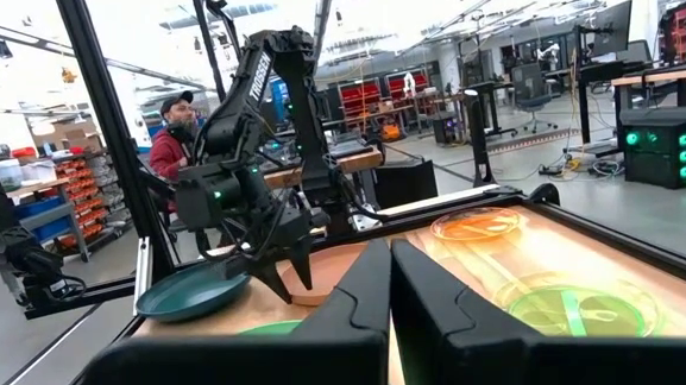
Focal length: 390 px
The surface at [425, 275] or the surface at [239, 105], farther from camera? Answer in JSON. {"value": "surface at [239, 105]"}
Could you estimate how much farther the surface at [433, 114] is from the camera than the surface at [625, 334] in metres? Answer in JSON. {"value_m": 4.685}
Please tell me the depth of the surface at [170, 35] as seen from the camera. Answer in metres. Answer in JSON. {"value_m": 4.688}
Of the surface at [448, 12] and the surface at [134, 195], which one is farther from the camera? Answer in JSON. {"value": "surface at [448, 12]"}
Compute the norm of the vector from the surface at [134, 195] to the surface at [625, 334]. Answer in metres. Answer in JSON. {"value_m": 0.800}
